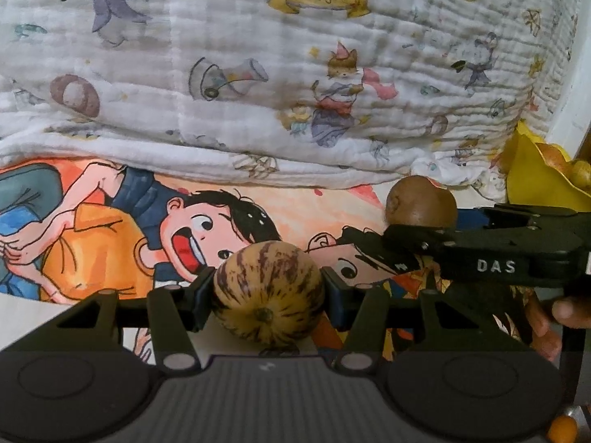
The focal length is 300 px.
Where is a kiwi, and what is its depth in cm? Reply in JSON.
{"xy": [418, 200], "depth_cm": 19.7}
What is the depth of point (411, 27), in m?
0.178
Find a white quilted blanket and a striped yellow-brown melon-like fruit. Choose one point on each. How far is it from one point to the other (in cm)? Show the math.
White quilted blanket: pixel (273, 51), depth ≈ 16.5 cm
Striped yellow-brown melon-like fruit: pixel (268, 288), depth ≈ 11.5 cm
Gap across the image ≈ 12.4 cm
Depth gap = 16.5 - 11.5 = 5.0 cm
Straight-line distance = √(gap across the image² + depth gap²) = √(12.4² + 5.0²) = 13.4 cm
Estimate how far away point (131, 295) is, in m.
0.148
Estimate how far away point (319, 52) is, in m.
0.173
